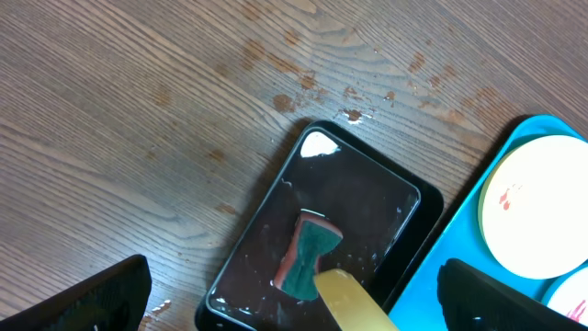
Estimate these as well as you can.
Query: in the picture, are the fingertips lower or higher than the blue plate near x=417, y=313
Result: Higher.
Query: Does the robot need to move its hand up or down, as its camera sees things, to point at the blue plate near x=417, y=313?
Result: Down.
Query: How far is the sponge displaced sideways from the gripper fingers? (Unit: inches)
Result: Right: 1.0 in.
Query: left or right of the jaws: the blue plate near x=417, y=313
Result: Right.
